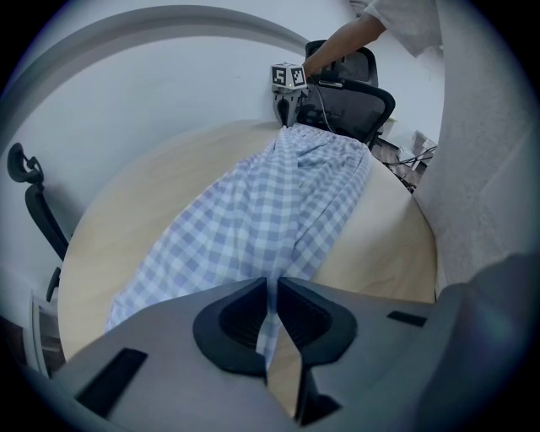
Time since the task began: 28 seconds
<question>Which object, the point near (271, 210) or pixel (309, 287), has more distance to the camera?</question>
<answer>Comparing the point near (271, 210) with pixel (309, 287), the object at greater depth is the point near (271, 210).</answer>
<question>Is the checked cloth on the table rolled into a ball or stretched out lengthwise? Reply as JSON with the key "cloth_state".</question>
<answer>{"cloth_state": "stretched out lengthwise"}</answer>
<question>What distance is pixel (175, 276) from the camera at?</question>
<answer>Pixel (175, 276) is at a depth of 11.1 centimetres.</answer>
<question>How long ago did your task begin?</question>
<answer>The task began 28 seconds ago.</answer>
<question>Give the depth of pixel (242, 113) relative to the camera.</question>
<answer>The estimated depth of pixel (242, 113) from the camera is 94.5 centimetres.</answer>
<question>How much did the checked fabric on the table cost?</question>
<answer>I can't tell what the fabric cost from a photo.</answer>
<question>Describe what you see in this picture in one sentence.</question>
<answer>A blue and white checked cloth lies across a light wooden table, with my gripper in the foreground, a person's arm by another device with black and white markers at the far end, and dark office chairs around the table.</answer>
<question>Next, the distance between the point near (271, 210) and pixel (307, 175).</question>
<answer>Measured point to point, the point near (271, 210) and pixel (307, 175) are 9.7 centimetres apart.</answer>
